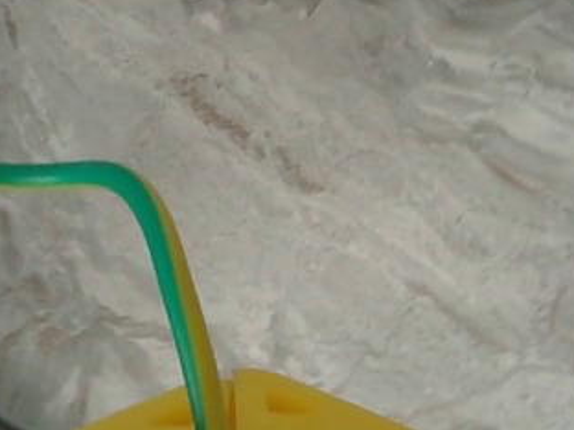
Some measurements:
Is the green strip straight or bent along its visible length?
Bent
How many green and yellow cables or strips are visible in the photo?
One
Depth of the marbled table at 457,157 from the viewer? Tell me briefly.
The camera sees the marbled table at 457,157 at a depth of 29.6 centimetres.
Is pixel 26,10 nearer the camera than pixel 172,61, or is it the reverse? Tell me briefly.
In the depth comparison of pixel 26,10 and pixel 172,61, the closer one is pixel 172,61.
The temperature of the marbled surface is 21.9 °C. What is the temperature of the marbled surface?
21.9 °C
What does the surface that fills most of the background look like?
Grey, marble-patterned surface
